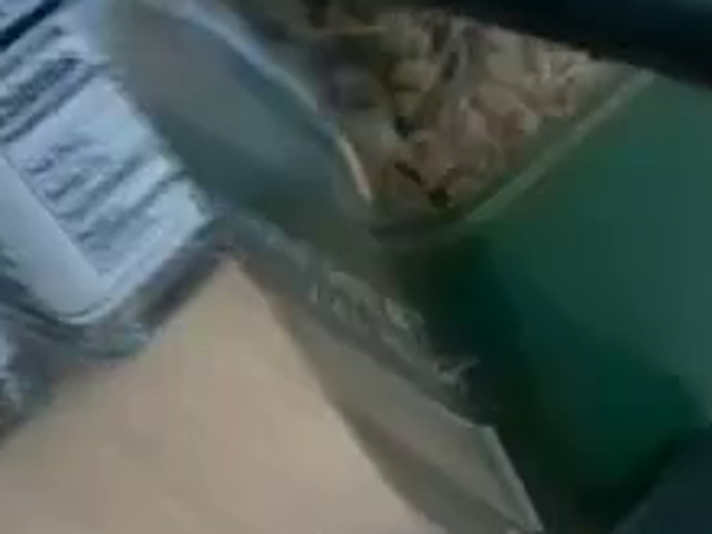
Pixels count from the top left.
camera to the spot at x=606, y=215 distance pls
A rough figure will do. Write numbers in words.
Eight centimetres.

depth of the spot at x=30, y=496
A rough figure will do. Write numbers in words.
Eighteen centimetres.

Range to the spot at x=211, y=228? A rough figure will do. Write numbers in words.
Nineteen centimetres.

